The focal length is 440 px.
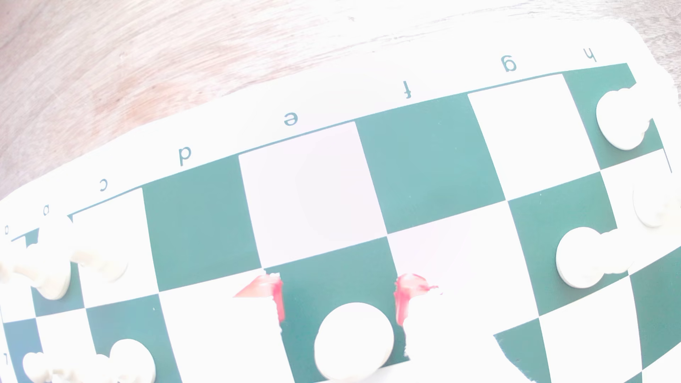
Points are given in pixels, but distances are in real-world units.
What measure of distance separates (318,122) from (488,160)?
0.05 meters

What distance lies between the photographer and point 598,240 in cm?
10.8

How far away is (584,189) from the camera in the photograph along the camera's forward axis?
0.12 metres

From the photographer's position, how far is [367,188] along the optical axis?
0.13 meters

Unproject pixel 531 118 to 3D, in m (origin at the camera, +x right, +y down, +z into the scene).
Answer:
(0.057, -0.027, 0.131)

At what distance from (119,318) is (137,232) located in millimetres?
32

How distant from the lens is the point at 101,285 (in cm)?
12.8

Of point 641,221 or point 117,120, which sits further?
point 117,120

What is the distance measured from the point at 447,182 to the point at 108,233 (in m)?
0.12

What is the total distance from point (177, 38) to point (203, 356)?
0.12m

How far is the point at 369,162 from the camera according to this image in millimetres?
131

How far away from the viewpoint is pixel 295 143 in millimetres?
133

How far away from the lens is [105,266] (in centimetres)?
11.9

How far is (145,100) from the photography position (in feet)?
0.47

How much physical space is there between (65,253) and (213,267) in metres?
0.05

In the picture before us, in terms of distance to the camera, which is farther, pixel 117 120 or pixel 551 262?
pixel 117 120

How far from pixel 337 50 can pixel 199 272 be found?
0.280 ft

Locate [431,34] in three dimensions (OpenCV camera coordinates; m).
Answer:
(0.025, -0.057, 0.140)

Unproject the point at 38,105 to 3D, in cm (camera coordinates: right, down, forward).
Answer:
(-15.5, -4.6, 15.0)

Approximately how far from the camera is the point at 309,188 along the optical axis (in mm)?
130
